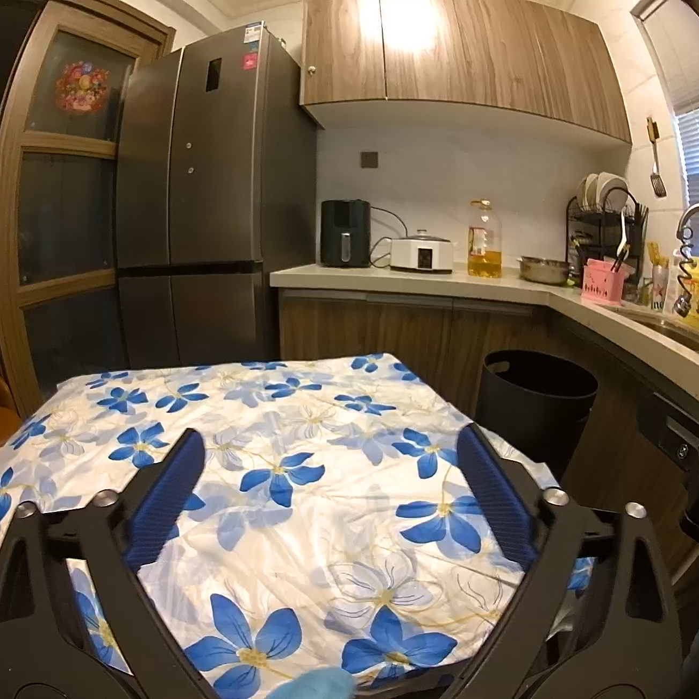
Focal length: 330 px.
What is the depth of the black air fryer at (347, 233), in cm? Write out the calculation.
Physical size ≈ 21.4 cm
Endpoints: (320, 233), (369, 233)
Size in pixels = 369 - 320 = 49 px
Depth = focal length * physical size / size in pixels = 330 * 21.4 / 49 = 144.1 cm
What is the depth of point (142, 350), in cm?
125.8
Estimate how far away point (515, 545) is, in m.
0.06
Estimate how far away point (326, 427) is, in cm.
45.4
